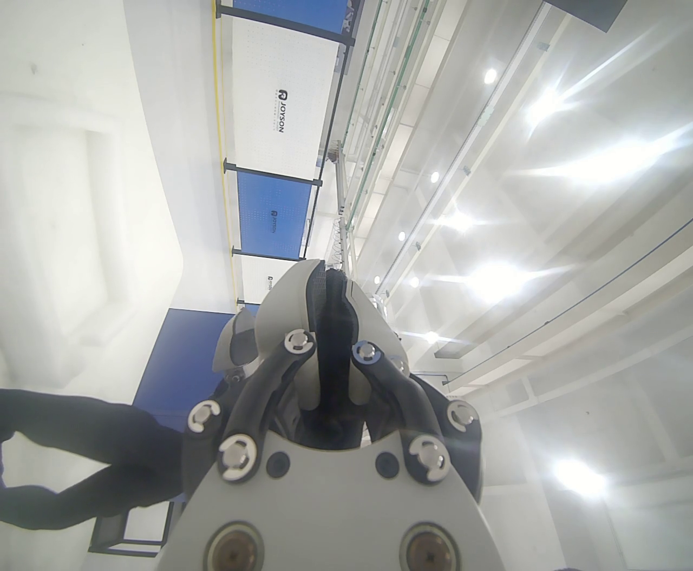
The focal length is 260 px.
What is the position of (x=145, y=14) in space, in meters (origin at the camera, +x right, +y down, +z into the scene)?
(-0.951, -1.346, 1.132)

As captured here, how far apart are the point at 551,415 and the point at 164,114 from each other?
6038 millimetres

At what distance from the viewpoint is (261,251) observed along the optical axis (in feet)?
12.63

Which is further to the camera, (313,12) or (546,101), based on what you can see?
(546,101)

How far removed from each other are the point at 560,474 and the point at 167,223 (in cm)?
579.2

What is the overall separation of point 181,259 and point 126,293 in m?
0.30

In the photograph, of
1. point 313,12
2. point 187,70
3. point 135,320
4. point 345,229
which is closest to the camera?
point 135,320

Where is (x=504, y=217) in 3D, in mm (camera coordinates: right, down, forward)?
(2705, -1099, 4103)

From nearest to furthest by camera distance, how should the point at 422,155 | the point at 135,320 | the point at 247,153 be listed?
1. the point at 135,320
2. the point at 247,153
3. the point at 422,155

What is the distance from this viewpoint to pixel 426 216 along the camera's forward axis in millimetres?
4947

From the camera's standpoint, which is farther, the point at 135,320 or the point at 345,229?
the point at 345,229

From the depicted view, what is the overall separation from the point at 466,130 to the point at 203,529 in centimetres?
540.1

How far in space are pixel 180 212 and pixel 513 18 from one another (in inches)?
204.69

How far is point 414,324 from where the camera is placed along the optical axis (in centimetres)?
592.7

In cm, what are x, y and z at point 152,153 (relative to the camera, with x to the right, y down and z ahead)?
(-31.2, -22.2, 42.2)

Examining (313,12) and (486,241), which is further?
(486,241)

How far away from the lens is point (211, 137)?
238.8 centimetres

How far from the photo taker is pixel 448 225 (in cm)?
489.5

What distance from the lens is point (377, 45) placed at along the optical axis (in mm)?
4602

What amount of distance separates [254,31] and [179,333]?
2.66m

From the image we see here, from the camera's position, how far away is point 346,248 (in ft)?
22.49

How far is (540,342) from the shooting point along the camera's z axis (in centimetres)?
388.8

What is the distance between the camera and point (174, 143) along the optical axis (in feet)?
5.68
